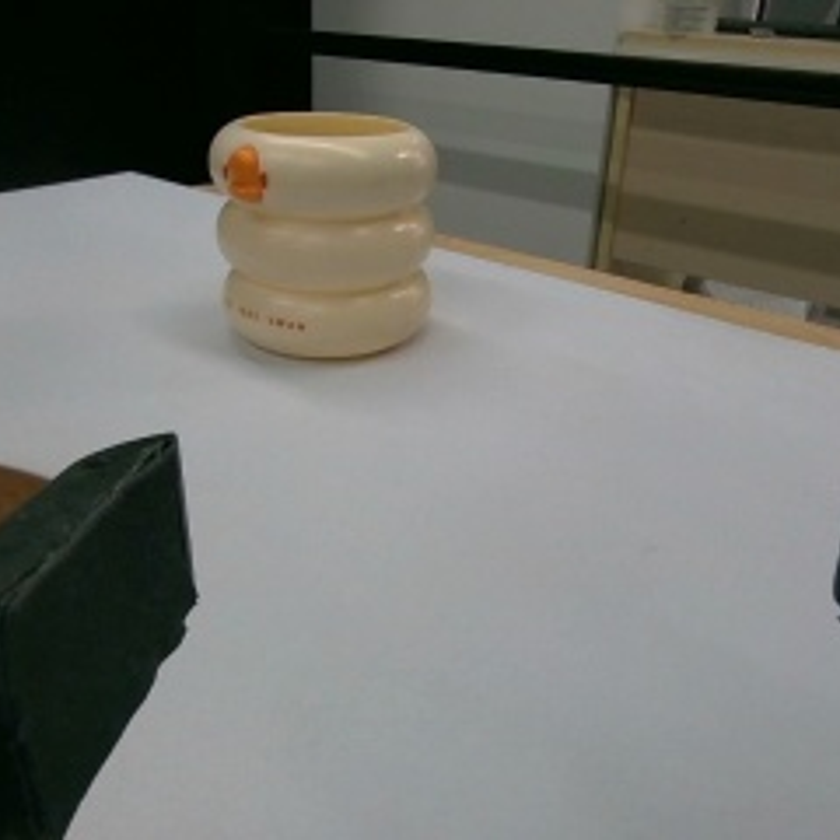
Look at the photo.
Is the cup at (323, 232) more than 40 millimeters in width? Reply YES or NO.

YES

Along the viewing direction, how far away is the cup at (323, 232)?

Around 324 millimeters

